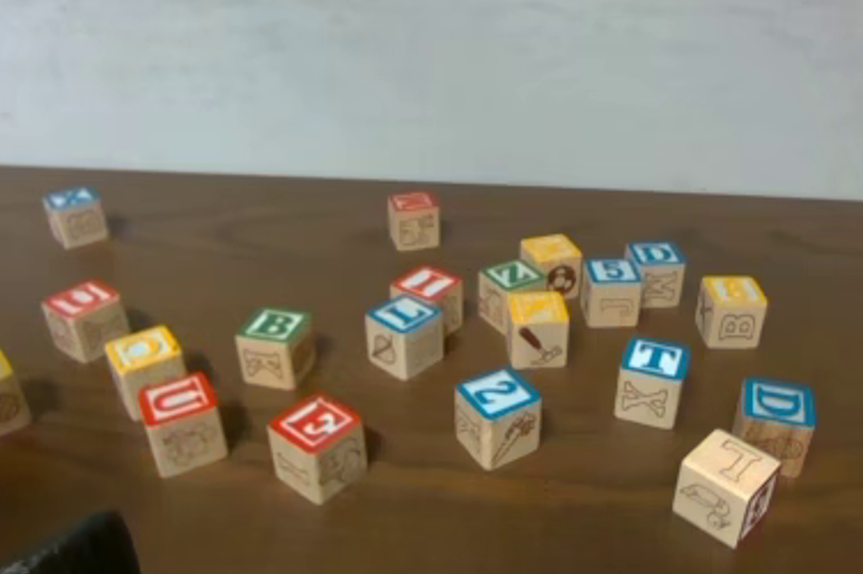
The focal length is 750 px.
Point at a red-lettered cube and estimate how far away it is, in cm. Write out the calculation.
Position in the image: (315, 432)
Edge pixels: (277, 474), (359, 420)
Size in the image = sqrt((359 - 277)^2 + (474 - 420)^2) = 98 px
True size: about 4.4 cm
Depth = focal length * true size / size in the image = 750 * 4.4 / 98 = 33.7 cm
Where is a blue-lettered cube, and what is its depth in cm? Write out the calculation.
Position in the image: (499, 405)
Edge pixels: (483, 375), (514, 459)
Size in the image = sqrt((514 - 483)^2 + (459 - 375)^2) = 90 px
True size: about 4.1 cm
Depth = focal length * true size / size in the image = 750 * 4.1 / 90 = 34.2 cm
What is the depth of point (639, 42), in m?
0.559
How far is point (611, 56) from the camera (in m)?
0.565
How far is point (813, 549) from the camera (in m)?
0.305
